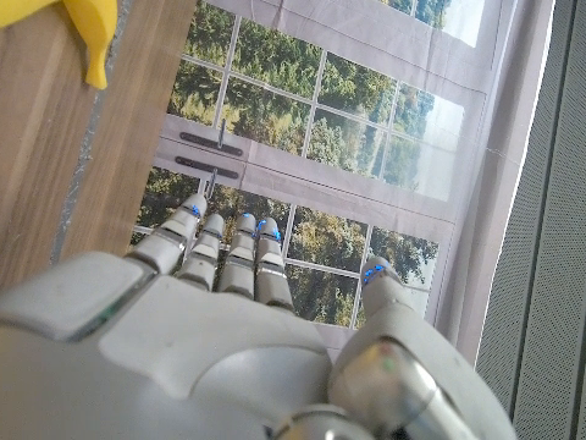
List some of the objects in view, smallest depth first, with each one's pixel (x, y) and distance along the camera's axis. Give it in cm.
printed window curtain: [397, 131]; 66.4 cm
gray perforated metal panel: [498, 357]; 125.3 cm

